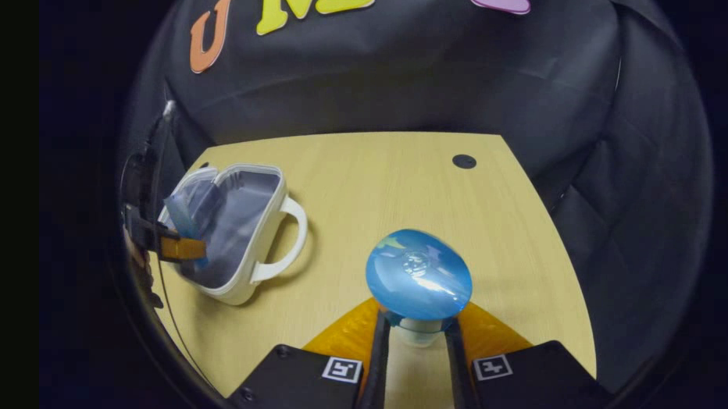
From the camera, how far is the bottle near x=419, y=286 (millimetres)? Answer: Along the camera's viewing axis, the bottle near x=419, y=286 is 84 millimetres out.
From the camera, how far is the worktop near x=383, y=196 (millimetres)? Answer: The estimated depth of the worktop near x=383, y=196 from the camera is 481 millimetres.
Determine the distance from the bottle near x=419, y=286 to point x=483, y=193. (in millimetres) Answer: The distance separating the bottle near x=419, y=286 and point x=483, y=193 is roughly 438 millimetres.
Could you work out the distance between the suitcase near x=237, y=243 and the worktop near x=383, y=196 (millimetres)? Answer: A straight line from the suitcase near x=237, y=243 to the worktop near x=383, y=196 would be 286 millimetres long.
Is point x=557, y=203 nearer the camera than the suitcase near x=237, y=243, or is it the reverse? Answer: Out of point x=557, y=203 and the suitcase near x=237, y=243, closest to the camera is the suitcase near x=237, y=243.
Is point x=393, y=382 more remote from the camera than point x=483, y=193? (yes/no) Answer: no
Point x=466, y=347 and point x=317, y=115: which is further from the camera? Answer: Seen from the camera, of point x=466, y=347 and point x=317, y=115 the further one is point x=317, y=115.
